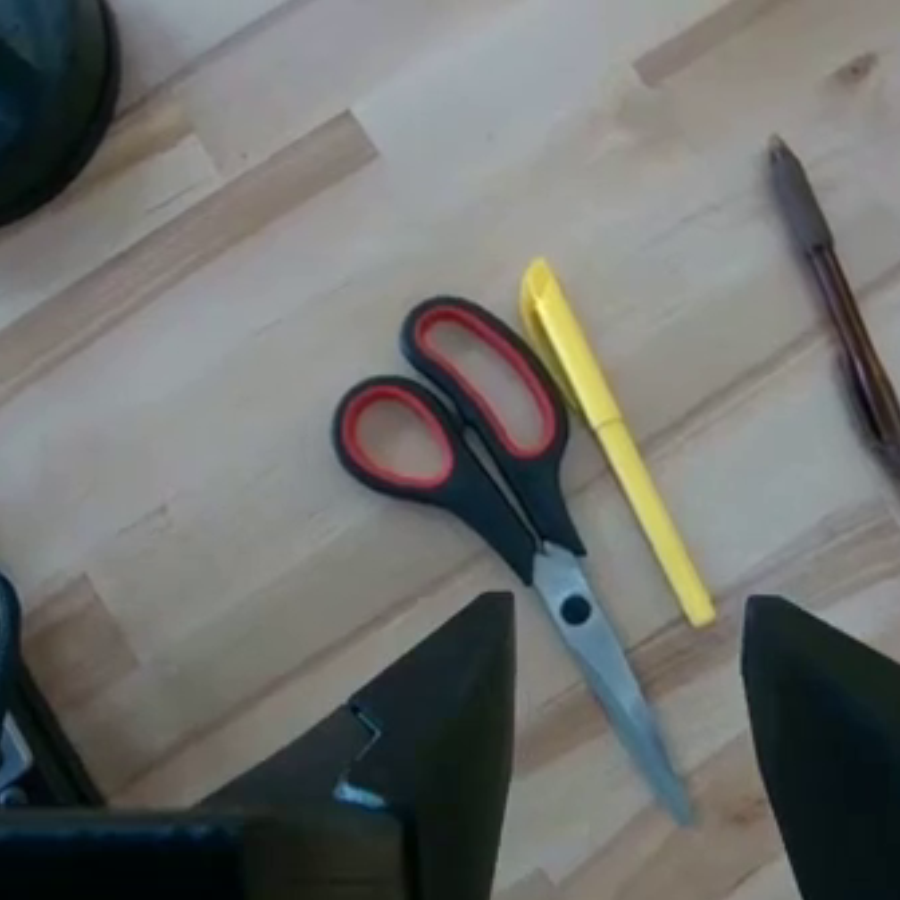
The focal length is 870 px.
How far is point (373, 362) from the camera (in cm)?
30.8
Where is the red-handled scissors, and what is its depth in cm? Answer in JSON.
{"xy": [491, 472], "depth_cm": 29.8}
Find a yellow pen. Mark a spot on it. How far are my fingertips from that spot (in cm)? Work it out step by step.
Where the fingertips would meet: pixel (631, 631), depth ≈ 11.0 cm
Yellow pen: pixel (617, 448), depth ≈ 29.5 cm
Forward = object depth − fingertip depth = 29.5 − 11.0 = 18.5 cm
Right of the fingertips ≈ 1.2 cm
Down from the fingertips ≈ -3.0 cm
Straight-line distance = √(forward² + right² + down²) = √(18.5² + 1.2² + (-3.0)²) = 18.8 cm
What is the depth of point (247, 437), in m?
0.306
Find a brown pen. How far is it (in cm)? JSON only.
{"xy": [850, 330], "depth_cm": 30.1}
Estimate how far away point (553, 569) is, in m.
0.293
